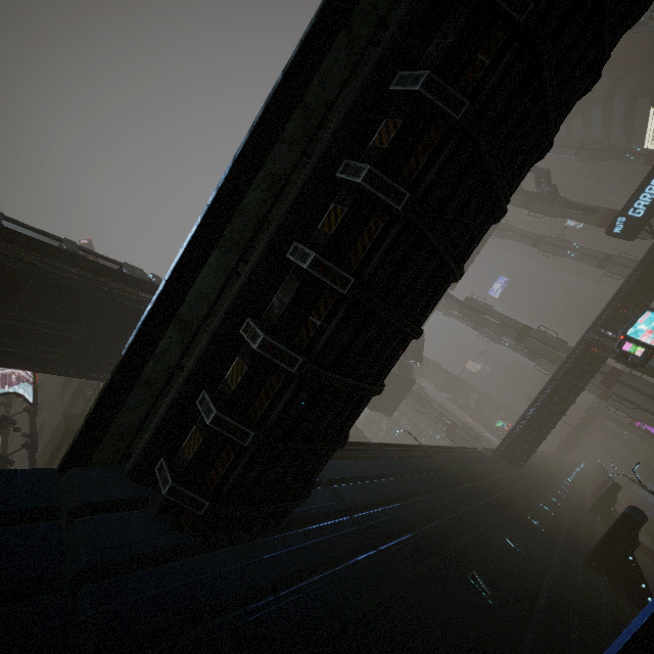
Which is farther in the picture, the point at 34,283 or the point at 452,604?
the point at 34,283

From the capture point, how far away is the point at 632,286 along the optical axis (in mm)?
25734

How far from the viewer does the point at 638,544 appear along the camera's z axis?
15.1m

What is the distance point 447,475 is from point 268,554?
1216cm

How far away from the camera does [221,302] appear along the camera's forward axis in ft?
18.3

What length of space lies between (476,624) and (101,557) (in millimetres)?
8315

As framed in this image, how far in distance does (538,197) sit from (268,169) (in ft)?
157

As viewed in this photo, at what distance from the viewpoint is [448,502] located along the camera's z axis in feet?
41.6

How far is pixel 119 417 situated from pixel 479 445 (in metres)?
51.6

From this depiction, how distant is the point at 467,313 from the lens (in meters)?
43.4

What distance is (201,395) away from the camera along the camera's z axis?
5066 mm

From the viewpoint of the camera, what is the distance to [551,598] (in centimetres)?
1055

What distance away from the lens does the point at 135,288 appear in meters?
16.0

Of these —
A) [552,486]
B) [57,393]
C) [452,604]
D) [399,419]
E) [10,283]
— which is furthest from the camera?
[399,419]

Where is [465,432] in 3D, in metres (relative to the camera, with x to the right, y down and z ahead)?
(20.75, 15.85, 49.00)

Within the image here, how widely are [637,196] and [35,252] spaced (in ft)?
126

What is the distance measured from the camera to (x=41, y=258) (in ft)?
42.3

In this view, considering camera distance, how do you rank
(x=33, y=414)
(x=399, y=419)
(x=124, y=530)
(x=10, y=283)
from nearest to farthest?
(x=124, y=530) → (x=10, y=283) → (x=33, y=414) → (x=399, y=419)

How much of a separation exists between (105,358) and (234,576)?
14.4 m

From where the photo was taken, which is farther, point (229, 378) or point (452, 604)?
point (452, 604)

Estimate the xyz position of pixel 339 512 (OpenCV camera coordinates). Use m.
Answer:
(0.32, 4.64, 8.19)

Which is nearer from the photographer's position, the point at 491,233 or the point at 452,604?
the point at 452,604

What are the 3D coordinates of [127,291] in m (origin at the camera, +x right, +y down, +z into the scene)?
(-9.32, -1.64, 15.25)
